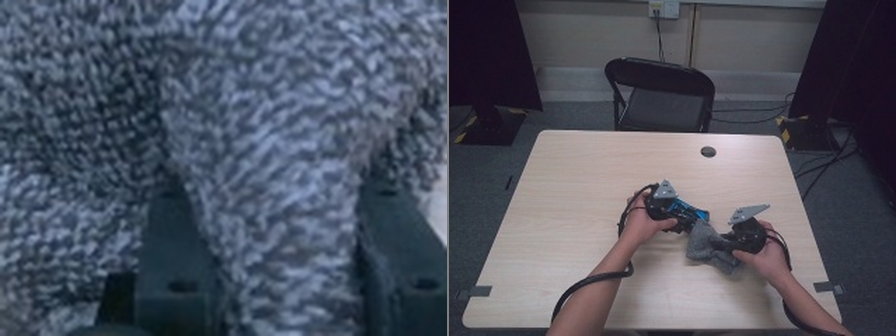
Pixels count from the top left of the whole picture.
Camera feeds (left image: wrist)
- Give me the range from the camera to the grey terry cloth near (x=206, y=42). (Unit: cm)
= 9.1
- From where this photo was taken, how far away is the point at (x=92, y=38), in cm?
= 9.6
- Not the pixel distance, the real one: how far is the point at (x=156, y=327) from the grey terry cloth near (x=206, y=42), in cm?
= 3.7
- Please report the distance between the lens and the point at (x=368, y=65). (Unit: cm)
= 9.0
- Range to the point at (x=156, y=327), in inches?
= 2.8
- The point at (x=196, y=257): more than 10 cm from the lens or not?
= No.
